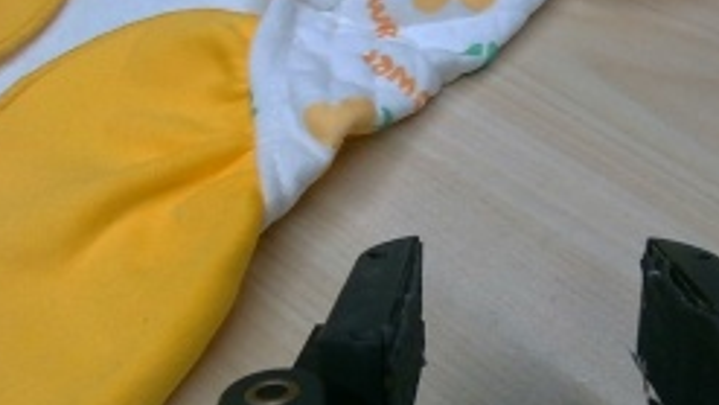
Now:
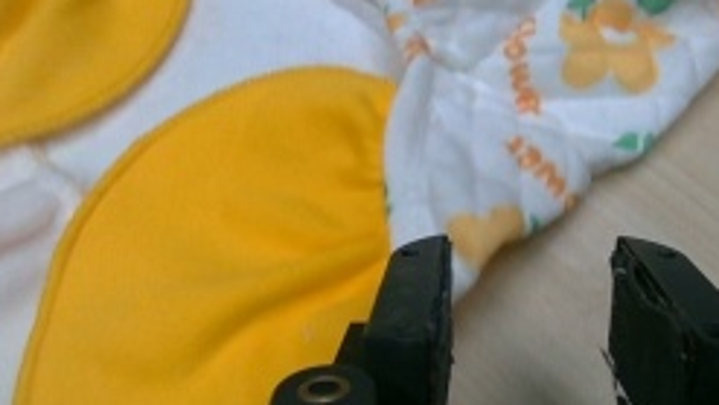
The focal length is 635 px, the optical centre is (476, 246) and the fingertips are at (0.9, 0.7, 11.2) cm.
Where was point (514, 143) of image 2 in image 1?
[369, 54]
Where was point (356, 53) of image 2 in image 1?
[230, 2]
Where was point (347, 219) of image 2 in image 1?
[217, 125]
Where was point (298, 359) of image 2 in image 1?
[173, 239]
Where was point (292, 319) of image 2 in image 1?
[168, 204]
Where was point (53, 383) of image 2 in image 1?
out of view
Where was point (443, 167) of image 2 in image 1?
[302, 73]
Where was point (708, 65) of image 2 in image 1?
out of view
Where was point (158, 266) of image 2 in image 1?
[39, 173]
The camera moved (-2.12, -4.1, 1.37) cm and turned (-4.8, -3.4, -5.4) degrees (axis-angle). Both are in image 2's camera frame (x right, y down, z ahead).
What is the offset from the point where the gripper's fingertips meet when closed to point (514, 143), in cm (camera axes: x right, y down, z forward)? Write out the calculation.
Same point in image 1: (369, 54)
Lens distortion: small
With the camera's turn undone = (369, 54) rotated by (4.8, 3.4, 5.4) degrees = (426, -12)
Disparity in y = -12 - 143 = -155 px
Pixels from centre = -12 - 246 = -258 px
Depth = (focal length × move down - pixels from centre × move ahead) / disparity = (635 × (-4.1) - (-258) × 1.37) / (-155) = (-2603.5 - (-353.46)) / (-155) = -2250.04 / (-155) = 14.5 cm
Right of the camera = (x - centre x) × depth / focal length = (514 - 476) × 14.5 / 635 = 0.9 cm
Down from the camera = (y - centre y) × depth / focal length = (143 - 246) × 14.5 / 635 = -2.4 cm
Offset = (right, down, depth) - fingertips = (0.9, -2.4, 14.5) - (0.9, 0.7, 11.2) = (0.0, -3.1, 3.3) cm
Would the fingertips close on that exact spot? no
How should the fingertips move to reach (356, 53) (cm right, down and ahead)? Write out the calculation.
Same point in image 1: (230, 2)
Lens distortion: small
With the camera's turn undone = (230, 2) rotated by (4.8, 3.4, 5.4) degrees = (291, -77)
Disparity in y = -77 - 53 = -130 px
Pixels from centre = -77 - 246 = -323 px
Depth = (focal length × move down - pixels from centre × move ahead) / disparity = (635 × (-4.1) - (-323) × 1.37) / (-130) = (-2603.5 - (-442.51)) / (-130) = -2160.99 / (-130) = 16.6 cm
Right of the camera = (x - centre x) × depth / focal length = (356 - 476) × 16.6 / 635 = -3.1 cm
Down from the camera = (y - centre y) × depth / focal length = (53 - 246) × 16.6 / 635 = -5.0 cm
Offset = (right, down, depth) - fingertips = (-3.1, -5.0, 16.6) - (0.9, 0.7, 11.2) = (-4.0, -5.7, 5.4) cm
Would the fingertips close on that exact spot? no
